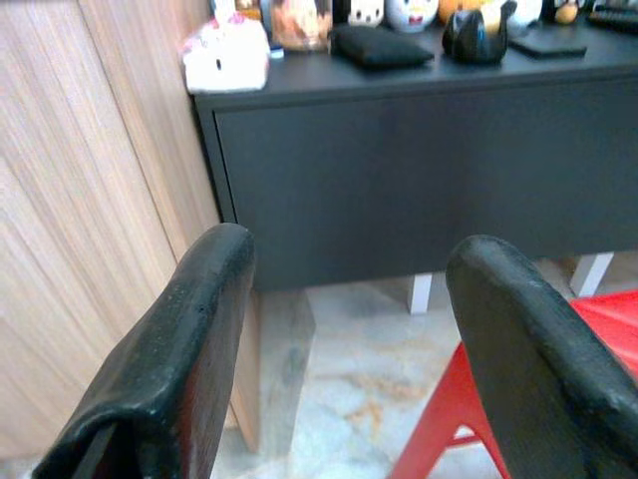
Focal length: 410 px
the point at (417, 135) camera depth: 553 mm
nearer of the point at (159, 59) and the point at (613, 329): the point at (613, 329)
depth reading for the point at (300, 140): 538 mm
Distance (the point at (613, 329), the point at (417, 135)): 331 mm
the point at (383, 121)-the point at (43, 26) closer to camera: the point at (43, 26)
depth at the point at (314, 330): 918 mm
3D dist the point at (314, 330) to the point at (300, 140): 513 mm
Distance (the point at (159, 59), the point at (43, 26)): 125 mm
